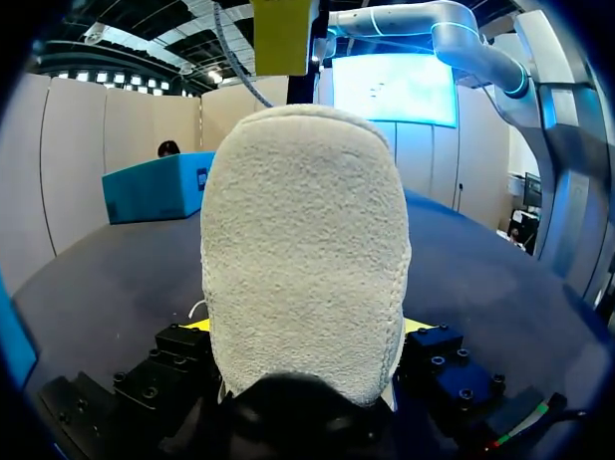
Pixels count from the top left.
- point-to-point distance the surface at [462, 200]–the surface at [445, 135] (metres): 0.79
- distance from the surface at [181, 105] to the surface at [473, 154] (metres): 3.68
- depth to the surface at [161, 174] (metres): 0.37
- the surface at [462, 200] z-depth (metres): 2.00
- measured depth of the surface at [169, 261] (metres): 0.23
- the surface at [473, 154] depth from viewpoint (metres): 1.78
- depth of the surface at [445, 135] (metres): 1.84
- the surface at [421, 147] camera distance (metres): 1.89
